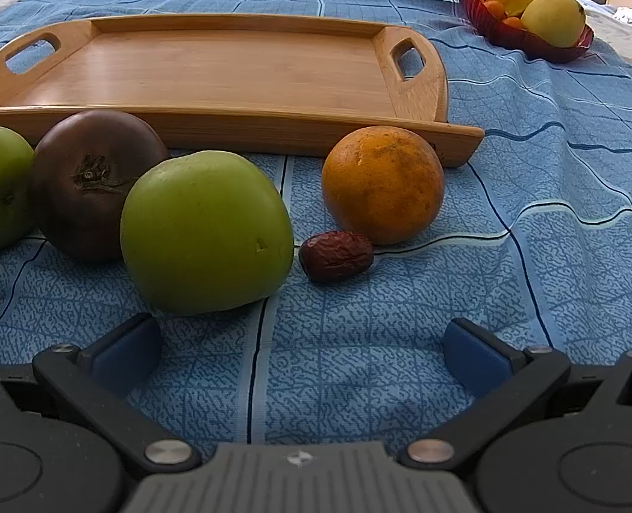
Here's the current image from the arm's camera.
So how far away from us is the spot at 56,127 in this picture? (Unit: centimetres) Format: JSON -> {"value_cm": 16.1}
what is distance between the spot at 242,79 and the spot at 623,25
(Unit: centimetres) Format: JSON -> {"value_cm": 111.3}
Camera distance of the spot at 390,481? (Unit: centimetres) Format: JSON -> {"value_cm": 5.4}
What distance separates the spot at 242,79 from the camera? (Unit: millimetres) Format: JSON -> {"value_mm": 311}
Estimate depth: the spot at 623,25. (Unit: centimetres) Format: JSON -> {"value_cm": 85.0}
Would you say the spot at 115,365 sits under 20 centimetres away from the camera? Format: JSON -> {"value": true}
